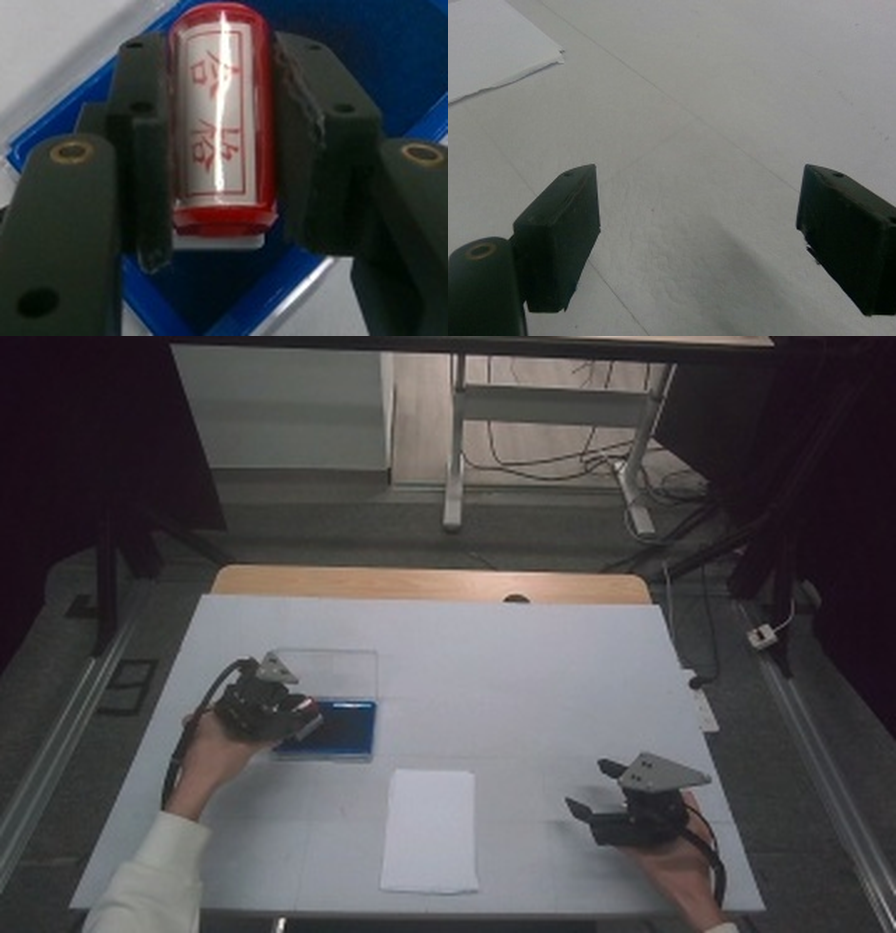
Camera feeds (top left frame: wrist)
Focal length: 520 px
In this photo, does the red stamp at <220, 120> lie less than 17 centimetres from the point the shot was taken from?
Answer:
yep
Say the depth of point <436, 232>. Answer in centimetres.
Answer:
approximately 6.6 centimetres
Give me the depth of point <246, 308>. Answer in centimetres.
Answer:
approximately 13.6 centimetres
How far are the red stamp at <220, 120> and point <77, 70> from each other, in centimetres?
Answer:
approximately 8.3 centimetres
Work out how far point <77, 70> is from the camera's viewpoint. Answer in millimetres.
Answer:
approximately 166 millimetres
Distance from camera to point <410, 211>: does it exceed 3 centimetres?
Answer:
yep
